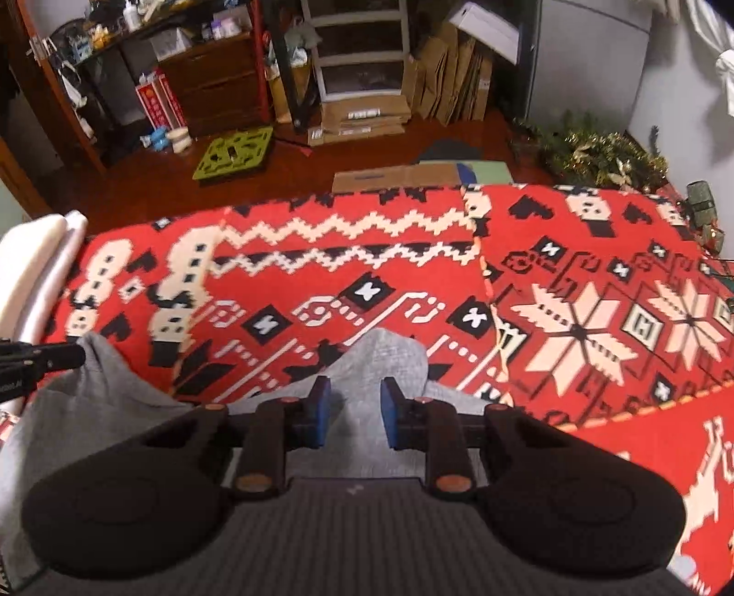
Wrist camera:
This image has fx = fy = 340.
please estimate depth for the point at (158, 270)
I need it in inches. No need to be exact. I'd estimate 11in.
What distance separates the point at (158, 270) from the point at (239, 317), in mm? Close to 115mm.
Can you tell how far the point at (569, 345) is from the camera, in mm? 193mm, roughly.
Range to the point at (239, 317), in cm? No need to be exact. Depth: 24cm.
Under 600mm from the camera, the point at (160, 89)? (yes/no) no
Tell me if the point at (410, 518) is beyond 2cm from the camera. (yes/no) yes
